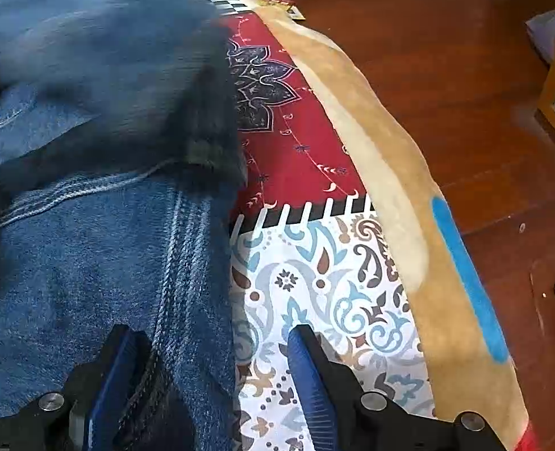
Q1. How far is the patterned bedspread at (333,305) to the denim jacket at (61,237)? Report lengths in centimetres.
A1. 12.3

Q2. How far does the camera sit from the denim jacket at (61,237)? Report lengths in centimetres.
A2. 13.7

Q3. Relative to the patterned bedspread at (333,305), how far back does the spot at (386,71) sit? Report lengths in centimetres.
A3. 84.3

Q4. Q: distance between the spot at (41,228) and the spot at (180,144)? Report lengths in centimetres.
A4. 8.1

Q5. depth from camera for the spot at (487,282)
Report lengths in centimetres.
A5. 63.8

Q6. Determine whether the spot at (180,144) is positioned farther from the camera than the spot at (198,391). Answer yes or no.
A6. Yes

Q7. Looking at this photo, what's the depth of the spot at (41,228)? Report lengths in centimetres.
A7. 14.1

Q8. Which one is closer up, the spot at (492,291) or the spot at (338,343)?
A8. spot at (338,343)

